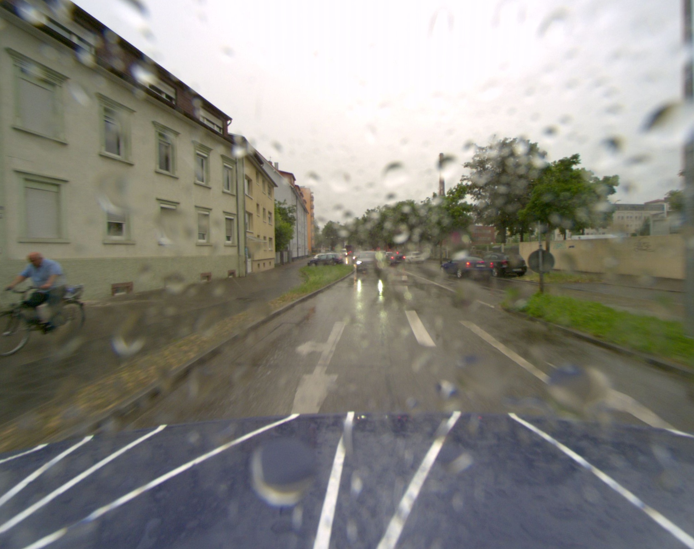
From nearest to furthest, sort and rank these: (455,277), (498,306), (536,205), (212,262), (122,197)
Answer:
(498,306) < (122,197) < (536,205) < (455,277) < (212,262)

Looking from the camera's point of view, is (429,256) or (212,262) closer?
(212,262)

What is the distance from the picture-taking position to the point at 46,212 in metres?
10.3

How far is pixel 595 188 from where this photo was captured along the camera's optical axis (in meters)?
13.6

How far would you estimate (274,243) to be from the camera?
33.3 meters

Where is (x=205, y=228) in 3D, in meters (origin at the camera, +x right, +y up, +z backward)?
(-8.20, 2.69, -18.23)

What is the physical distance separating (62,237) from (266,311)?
805cm

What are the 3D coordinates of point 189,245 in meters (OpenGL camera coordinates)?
(-8.36, 1.57, -16.77)

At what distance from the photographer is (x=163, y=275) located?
15028 millimetres

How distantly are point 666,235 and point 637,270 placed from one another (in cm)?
245

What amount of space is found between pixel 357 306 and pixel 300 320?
2.02 meters

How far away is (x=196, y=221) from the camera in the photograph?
17.1 meters

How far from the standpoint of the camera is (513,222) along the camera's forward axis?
30265 millimetres

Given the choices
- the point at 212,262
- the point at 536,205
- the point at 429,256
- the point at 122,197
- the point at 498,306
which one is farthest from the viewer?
the point at 429,256

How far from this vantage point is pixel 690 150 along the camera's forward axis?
4.27 meters

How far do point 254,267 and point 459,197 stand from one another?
18589mm

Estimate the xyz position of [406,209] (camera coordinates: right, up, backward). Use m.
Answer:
(7.66, 8.44, -40.10)

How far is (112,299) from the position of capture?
495 inches

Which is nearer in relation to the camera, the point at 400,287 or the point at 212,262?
the point at 400,287

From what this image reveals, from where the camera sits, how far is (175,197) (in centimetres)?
1563

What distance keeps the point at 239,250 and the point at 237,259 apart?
0.70 m

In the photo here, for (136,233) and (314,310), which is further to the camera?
(136,233)

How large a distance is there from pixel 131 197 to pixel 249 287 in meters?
6.33
